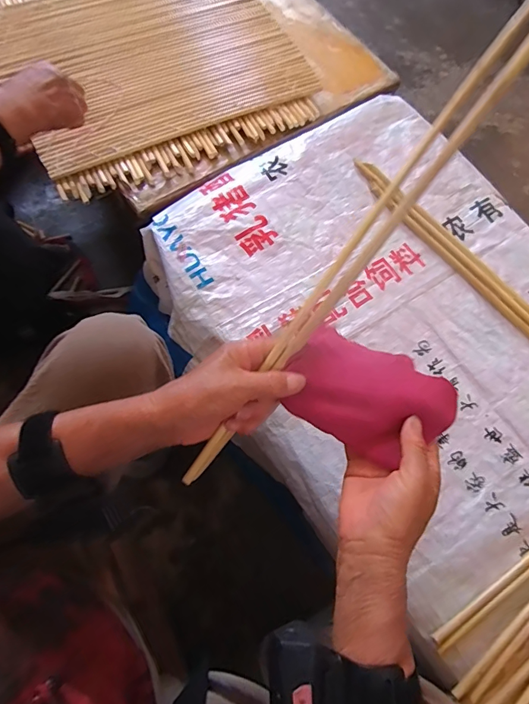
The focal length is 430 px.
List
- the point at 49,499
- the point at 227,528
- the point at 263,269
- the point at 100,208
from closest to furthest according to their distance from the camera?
the point at 49,499 → the point at 263,269 → the point at 227,528 → the point at 100,208

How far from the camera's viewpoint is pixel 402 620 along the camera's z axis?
29.0cm

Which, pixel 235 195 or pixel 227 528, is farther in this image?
pixel 227 528

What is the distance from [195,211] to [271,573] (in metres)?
0.549

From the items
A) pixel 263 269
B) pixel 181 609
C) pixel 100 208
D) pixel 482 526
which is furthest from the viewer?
pixel 100 208

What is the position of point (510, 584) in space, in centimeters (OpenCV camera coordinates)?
(25.4, 24.0, 43.7)

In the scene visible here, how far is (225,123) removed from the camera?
70.0cm

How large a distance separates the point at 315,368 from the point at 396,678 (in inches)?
8.45

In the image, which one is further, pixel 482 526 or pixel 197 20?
pixel 197 20

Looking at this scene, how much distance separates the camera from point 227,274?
566 millimetres

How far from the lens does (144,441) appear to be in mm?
326

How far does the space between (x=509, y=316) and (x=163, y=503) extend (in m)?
0.605

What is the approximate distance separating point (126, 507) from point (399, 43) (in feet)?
4.053

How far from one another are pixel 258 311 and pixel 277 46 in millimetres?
522

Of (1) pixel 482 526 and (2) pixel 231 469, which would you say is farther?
(2) pixel 231 469

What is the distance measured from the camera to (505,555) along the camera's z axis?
1.481 feet

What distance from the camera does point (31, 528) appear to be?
0.335 metres

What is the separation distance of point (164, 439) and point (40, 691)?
157mm

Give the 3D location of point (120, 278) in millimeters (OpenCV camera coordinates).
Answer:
(-282, -145, 872)

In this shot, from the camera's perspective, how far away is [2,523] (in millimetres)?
331

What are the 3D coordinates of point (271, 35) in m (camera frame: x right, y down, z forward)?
(0.013, -0.558, 0.762)

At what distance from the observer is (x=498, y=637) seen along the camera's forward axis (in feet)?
1.363

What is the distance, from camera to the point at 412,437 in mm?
335
